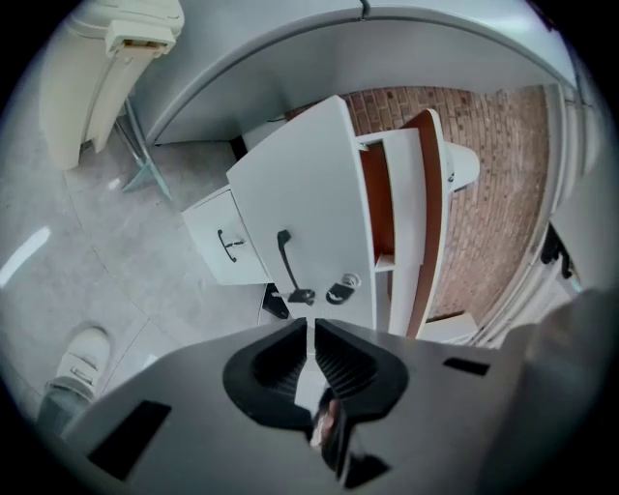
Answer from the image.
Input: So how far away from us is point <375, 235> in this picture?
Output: I'd say 40.0 centimeters.
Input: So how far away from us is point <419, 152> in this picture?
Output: I'd say 22.9 centimeters.
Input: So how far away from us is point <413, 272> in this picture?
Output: I'd say 36.8 centimeters.
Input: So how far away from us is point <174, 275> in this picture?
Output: I'd say 38.4 centimeters.
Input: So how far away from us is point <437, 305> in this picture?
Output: I'd say 125.4 centimeters.
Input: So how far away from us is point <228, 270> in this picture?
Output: I'd say 49.3 centimeters.
